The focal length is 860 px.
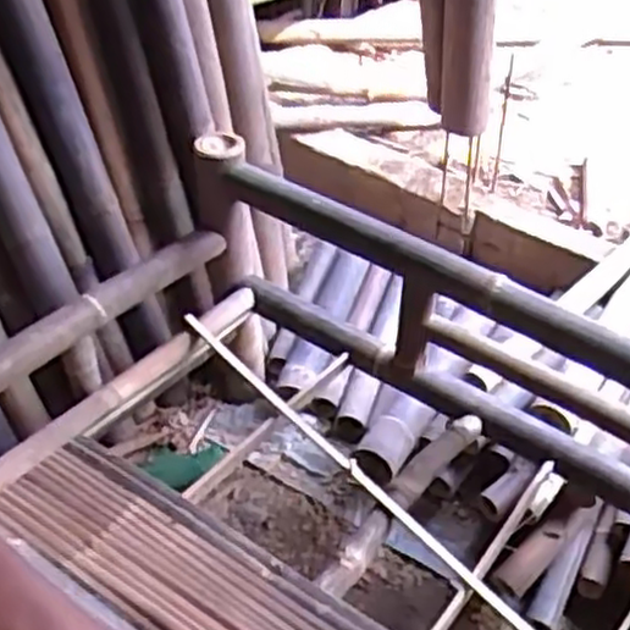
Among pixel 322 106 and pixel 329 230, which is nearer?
pixel 329 230

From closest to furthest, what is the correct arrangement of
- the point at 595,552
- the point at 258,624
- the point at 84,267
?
the point at 258,624, the point at 595,552, the point at 84,267

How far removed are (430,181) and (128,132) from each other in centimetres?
82.5

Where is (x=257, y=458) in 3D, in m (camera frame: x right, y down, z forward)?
(-0.104, 0.283, 1.754)

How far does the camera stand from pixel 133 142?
1614 mm

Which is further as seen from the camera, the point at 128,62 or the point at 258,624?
the point at 128,62

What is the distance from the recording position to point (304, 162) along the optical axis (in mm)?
2312

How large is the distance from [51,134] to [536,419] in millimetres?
936

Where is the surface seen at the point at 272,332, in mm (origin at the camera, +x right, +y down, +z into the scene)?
(-84, 39, 1969)

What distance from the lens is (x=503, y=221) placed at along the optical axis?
2.042 m

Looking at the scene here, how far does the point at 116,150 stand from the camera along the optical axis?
5.305 feet

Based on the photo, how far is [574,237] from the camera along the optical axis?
6.442ft

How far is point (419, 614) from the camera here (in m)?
1.503

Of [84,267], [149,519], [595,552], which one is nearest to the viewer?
[149,519]

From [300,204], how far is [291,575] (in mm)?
577

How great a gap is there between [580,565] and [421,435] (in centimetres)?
36.9

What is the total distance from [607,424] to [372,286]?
930mm

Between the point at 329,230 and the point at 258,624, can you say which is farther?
the point at 329,230

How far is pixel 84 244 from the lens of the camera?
162.8 centimetres

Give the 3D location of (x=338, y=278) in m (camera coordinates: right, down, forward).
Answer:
(0.067, -0.089, 2.131)

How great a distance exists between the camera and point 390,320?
2.067 metres

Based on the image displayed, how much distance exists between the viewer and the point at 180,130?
1.575 meters

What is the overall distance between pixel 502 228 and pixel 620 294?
1.153ft
